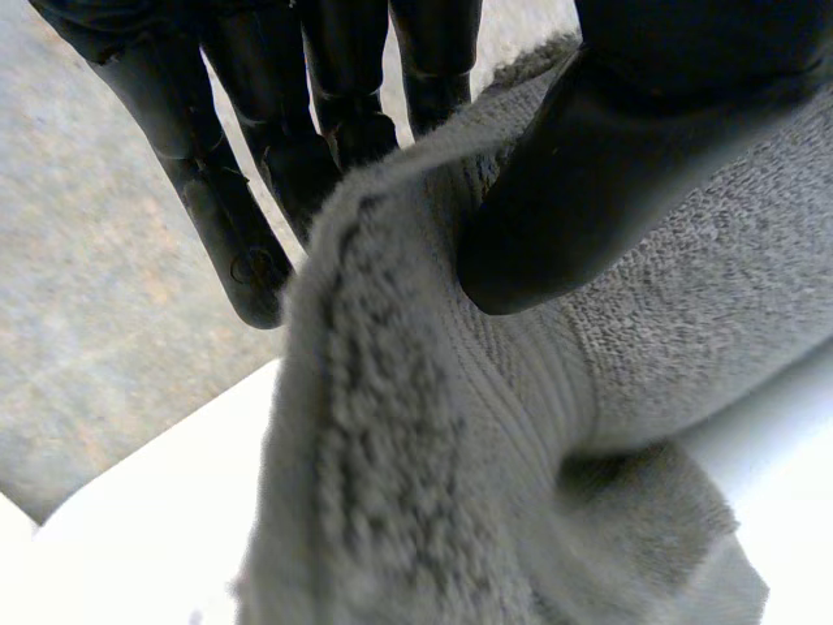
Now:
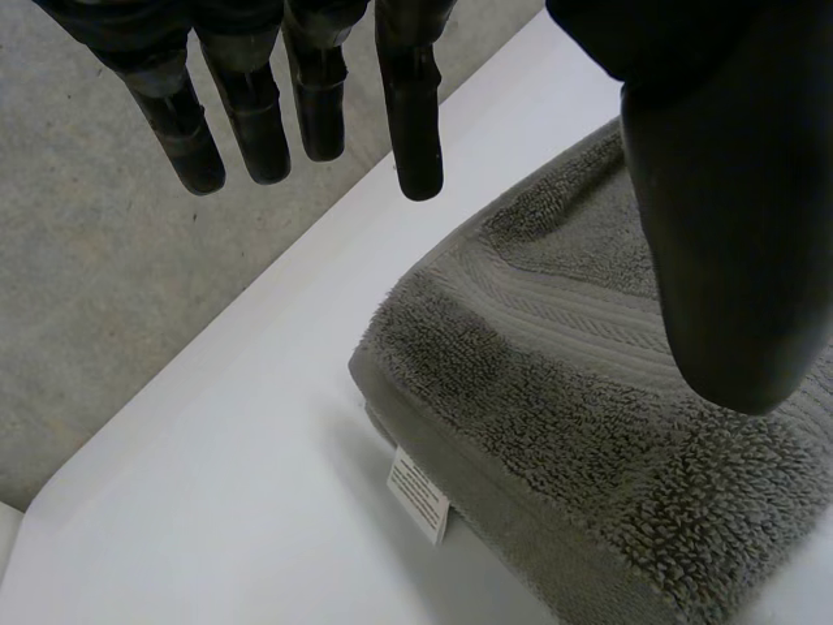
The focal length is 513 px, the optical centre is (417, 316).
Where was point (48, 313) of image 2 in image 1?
[111, 341]
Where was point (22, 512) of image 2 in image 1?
[39, 525]
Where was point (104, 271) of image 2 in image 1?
[169, 311]
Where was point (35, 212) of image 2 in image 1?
[124, 250]
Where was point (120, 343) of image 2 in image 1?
[166, 379]
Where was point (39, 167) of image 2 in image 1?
[138, 212]
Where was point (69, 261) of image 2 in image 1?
[141, 297]
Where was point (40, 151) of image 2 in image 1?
[143, 199]
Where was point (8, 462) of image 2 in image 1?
[38, 473]
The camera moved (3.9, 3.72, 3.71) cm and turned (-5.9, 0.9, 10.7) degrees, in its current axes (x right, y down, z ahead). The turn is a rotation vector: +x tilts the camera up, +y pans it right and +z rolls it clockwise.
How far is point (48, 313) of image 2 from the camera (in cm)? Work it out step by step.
Match in image 1: (111, 341)
Lens distortion: small
Corrected for the turn = (111, 341) rotated by (5.9, -0.9, -10.7) degrees = (107, 346)
Parallax in x = 107 − 48 = 59 px
Pixels from centre = 107 − 417 = -310 px
Depth = (focal length × move right − pixels from centre × move ahead) / parallax = (513 × 3.9 − (-310) × 3.71) / 59 = (2000.7 − (-1150.1)) / 59 = 3150.8 / 59 = 53.4 cm
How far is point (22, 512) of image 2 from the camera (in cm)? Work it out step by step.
Match in image 1: (39, 525)
Lens distortion: small
Corrected for the turn = (39, 525) rotated by (5.9, -0.9, -10.7) degrees = (82, 532)
Parallax in x = 82 − 22 = 60 px
Pixels from centre = 82 − 417 = -335 px
Depth = (focal length × move right − pixels from centre × move ahead) / parallax = (513 × 3.9 − (-335) × 3.71) / 60 = (2000.7 − (-1242.85)) / 60 = 3243.55 / 60 = 54.1 cm
